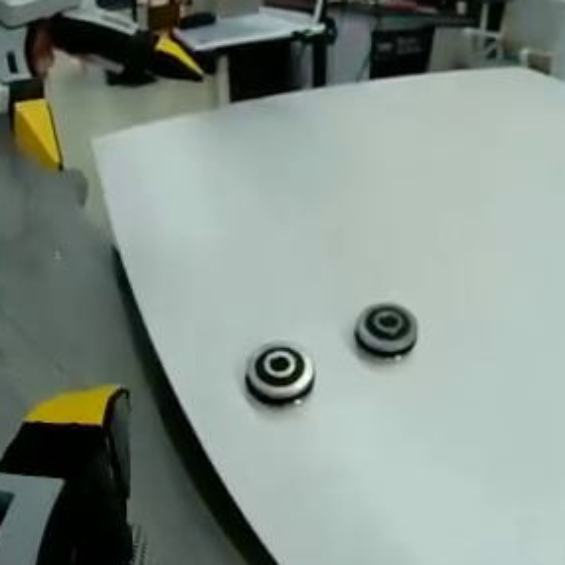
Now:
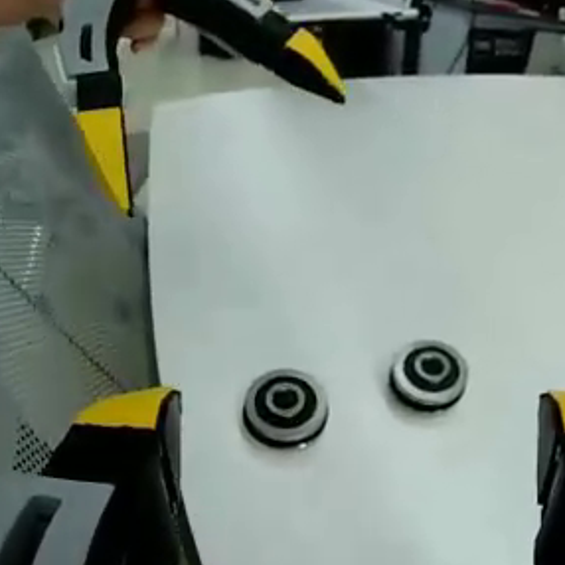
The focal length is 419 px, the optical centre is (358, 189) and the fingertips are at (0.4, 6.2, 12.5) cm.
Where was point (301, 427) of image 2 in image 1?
[295, 384]
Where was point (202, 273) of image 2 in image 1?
[176, 273]
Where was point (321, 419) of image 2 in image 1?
[309, 377]
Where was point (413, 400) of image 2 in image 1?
[377, 349]
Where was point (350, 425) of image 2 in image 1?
[331, 378]
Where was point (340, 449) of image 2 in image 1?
[328, 400]
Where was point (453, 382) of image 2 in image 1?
[407, 331]
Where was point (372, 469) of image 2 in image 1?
[357, 414]
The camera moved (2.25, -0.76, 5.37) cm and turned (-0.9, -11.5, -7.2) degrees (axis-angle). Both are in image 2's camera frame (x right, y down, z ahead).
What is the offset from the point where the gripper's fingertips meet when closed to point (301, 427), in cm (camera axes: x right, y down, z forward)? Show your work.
Match in image 1: (295, 384)
Lens distortion: too large to triangulate
Depth ≈ 17.5 cm
Right of the camera ≈ -2.7 cm
Down from the camera ≈ 11.3 cm
From the fingertips = (right, down, depth) - fingertips = (-2.7, 11.3, 17.5) - (0.4, 6.2, 12.5) = (-3.1, 5.1, 5.0) cm
Would the fingertips close on that exact spot? no
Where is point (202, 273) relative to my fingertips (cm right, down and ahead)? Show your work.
Match in image 1: (176, 273)
Lens distortion: too large to triangulate
Depth ≈ 28.2 cm
Right of the camera ≈ -11.2 cm
Down from the camera ≈ 6.0 cm
From the fingertips = (right, down, depth) - fingertips = (-11.2, 6.0, 28.2) - (0.4, 6.2, 12.5) = (-11.6, -0.2, 15.7) cm
Would the fingertips close on that exact spot? no
